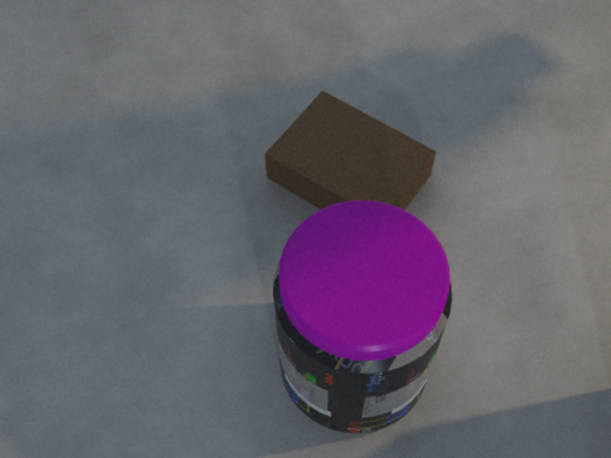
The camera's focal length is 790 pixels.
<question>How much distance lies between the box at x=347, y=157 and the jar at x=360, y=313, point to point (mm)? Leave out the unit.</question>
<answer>181</answer>
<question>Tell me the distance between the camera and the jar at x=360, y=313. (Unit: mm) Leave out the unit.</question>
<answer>368</answer>
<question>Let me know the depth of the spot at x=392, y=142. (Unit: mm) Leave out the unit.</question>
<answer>533</answer>
